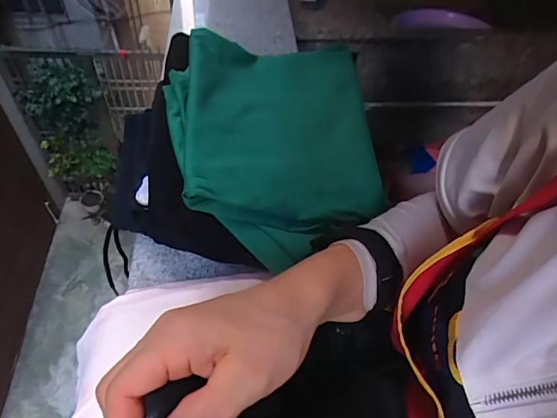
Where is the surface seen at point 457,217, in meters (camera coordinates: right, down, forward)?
(0.123, 0.006, 0.291)

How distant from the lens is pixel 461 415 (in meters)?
0.199

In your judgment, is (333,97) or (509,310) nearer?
(509,310)

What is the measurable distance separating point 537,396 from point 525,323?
3.3 cm

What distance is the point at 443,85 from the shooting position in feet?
3.963

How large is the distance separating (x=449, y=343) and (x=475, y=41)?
1.133 m

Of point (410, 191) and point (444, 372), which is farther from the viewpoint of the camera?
point (410, 191)

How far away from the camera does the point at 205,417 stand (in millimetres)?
181

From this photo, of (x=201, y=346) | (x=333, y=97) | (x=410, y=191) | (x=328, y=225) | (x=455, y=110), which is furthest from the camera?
(x=410, y=191)

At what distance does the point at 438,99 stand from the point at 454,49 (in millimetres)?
150

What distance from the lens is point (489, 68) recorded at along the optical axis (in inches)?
47.50

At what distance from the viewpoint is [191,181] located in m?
0.327

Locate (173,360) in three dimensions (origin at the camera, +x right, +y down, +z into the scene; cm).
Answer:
(-4.6, 6.6, 18.6)

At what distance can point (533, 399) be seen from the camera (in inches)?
7.40

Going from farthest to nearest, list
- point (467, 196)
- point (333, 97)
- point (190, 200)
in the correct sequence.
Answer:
1. point (333, 97)
2. point (190, 200)
3. point (467, 196)

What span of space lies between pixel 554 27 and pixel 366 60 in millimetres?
486

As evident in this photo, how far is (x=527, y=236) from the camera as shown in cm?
20.8

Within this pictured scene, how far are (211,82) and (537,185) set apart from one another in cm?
28.9

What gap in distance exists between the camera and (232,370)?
19.0 centimetres

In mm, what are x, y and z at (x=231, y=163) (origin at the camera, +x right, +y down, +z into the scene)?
(-40, -38, 354)

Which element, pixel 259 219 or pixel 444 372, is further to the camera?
pixel 259 219

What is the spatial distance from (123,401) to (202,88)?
0.287m

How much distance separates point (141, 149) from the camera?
0.441 metres
